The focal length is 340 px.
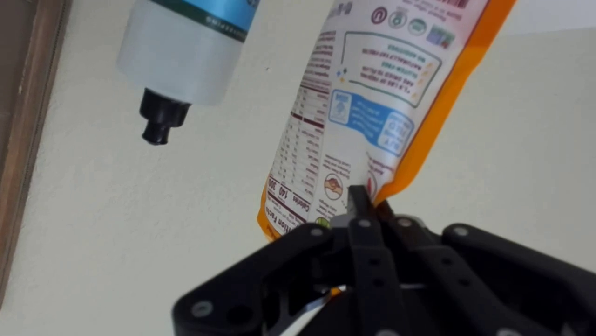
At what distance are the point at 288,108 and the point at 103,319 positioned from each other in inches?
20.17

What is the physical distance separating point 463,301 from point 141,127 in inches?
20.32

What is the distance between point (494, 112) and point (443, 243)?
480 mm

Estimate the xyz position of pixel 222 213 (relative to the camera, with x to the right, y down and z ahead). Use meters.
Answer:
(-0.127, 0.072, 0.560)

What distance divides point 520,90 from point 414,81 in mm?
462

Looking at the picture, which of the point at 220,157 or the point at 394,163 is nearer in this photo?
the point at 394,163

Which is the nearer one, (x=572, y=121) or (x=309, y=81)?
(x=309, y=81)

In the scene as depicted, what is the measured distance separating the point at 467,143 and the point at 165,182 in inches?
18.69

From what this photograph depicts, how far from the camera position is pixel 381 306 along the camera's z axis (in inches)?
3.02

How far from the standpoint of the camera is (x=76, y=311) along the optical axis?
0.616 metres

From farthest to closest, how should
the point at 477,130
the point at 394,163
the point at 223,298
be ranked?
the point at 477,130 > the point at 394,163 > the point at 223,298

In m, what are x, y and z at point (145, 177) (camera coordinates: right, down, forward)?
(-0.241, 0.012, 0.533)

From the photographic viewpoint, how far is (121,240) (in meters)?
0.569

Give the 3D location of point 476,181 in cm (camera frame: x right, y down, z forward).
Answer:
(28.5, 2.0, 55.2)

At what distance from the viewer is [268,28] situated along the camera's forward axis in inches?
18.29

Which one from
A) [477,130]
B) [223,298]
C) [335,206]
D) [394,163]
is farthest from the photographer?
[477,130]

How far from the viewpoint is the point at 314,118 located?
18.2 cm

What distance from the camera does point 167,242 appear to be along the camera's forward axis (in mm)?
574

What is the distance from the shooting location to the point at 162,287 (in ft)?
1.979

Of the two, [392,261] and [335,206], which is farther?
[335,206]

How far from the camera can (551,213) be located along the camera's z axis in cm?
57.5

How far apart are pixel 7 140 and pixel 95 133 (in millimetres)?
123

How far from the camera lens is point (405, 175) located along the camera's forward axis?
0.508 ft
